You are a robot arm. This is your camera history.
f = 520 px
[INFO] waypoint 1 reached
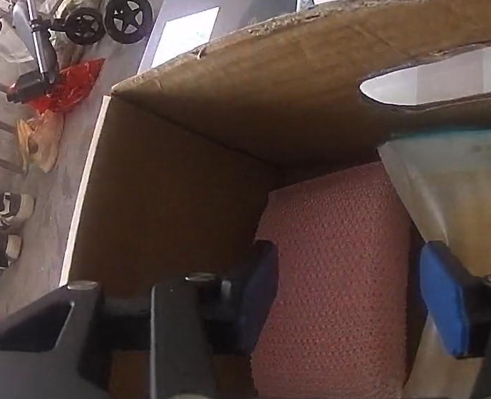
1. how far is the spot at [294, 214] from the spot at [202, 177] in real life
Roughly 0.05 metres
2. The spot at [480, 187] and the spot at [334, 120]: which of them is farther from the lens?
The spot at [334, 120]
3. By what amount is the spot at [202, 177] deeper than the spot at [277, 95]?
Roughly 0.05 metres
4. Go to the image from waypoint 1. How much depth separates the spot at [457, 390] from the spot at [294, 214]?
Roughly 0.08 metres
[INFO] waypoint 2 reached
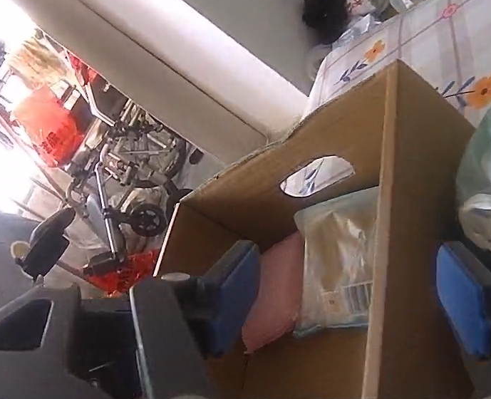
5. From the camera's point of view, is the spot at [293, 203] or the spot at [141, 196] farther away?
The spot at [141, 196]
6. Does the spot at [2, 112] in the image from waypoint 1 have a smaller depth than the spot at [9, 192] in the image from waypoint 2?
Yep
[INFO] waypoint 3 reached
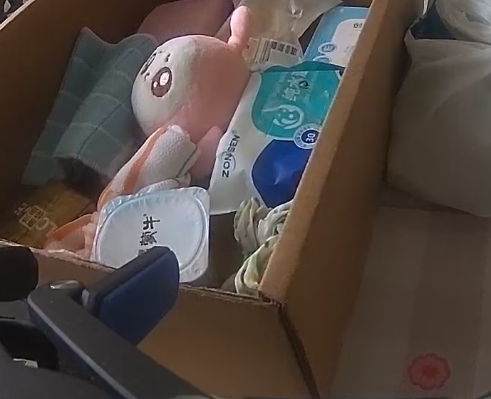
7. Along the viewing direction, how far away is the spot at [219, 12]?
Roughly 0.49 metres
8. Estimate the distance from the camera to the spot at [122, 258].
Roughly 0.27 metres
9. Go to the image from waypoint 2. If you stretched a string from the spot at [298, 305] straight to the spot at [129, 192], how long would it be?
Roughly 1.77 metres
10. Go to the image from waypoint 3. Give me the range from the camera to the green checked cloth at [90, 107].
Roughly 0.38 metres
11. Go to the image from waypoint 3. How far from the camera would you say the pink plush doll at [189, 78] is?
Roughly 0.35 metres
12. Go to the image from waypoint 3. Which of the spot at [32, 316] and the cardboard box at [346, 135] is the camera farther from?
The cardboard box at [346, 135]
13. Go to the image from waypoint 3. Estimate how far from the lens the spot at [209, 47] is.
Roughly 0.36 metres
